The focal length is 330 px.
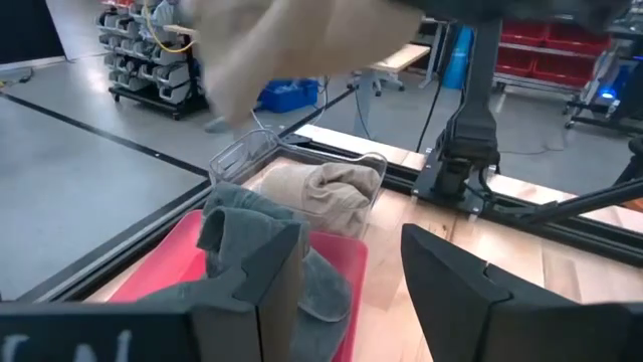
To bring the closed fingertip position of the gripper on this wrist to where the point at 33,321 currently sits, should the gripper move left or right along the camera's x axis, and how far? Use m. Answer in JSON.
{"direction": "left", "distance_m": 0.042}

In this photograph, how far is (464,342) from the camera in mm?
68

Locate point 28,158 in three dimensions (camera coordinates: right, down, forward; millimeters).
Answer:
(-2112, -183, 2300)

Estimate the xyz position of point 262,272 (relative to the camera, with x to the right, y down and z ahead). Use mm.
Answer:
(-14, 19, 72)

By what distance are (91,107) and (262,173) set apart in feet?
10.688

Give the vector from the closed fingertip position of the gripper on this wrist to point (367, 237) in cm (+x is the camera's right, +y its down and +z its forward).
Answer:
(6.0, 6.8, 42.0)

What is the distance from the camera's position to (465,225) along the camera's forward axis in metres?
0.566

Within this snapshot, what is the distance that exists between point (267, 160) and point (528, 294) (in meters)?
0.663

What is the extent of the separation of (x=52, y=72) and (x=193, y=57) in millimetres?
2281

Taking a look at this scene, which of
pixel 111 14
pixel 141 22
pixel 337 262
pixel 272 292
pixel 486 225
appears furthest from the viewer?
pixel 111 14

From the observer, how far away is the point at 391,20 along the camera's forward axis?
0.873ft

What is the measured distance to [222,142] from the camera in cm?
262.0

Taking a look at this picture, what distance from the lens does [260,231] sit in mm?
291

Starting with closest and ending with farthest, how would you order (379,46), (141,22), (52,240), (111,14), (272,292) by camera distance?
(272,292) < (379,46) < (52,240) < (141,22) < (111,14)

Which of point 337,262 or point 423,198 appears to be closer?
point 337,262

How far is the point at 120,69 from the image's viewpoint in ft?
9.797

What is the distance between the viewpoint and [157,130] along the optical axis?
275.2 cm

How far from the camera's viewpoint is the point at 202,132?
2.756 m

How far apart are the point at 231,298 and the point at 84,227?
2151 mm

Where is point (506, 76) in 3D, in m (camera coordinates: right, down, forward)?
(2.210, -1.294, 3.901)

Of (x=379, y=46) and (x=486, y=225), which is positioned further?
(x=486, y=225)

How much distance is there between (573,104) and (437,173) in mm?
3893

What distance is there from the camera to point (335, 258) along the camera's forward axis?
421 millimetres

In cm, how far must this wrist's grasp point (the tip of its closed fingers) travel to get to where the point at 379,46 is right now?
22.1

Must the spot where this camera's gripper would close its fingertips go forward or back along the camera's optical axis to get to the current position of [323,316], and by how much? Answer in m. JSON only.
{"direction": "forward", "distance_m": 0.222}

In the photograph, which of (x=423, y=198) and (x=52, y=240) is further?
(x=52, y=240)

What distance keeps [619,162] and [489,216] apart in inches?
117.81
